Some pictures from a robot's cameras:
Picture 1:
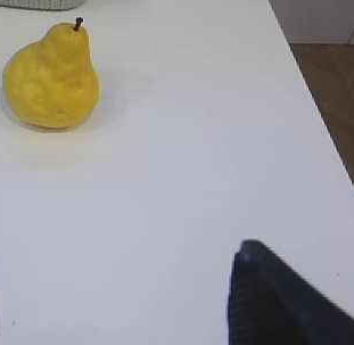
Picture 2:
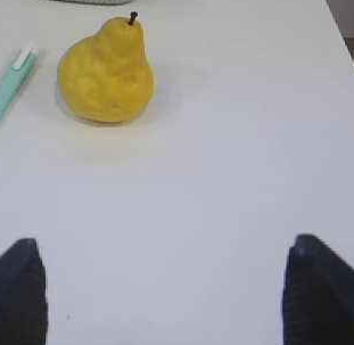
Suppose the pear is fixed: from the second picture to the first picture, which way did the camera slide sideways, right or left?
right
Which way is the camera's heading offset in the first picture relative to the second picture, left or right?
right
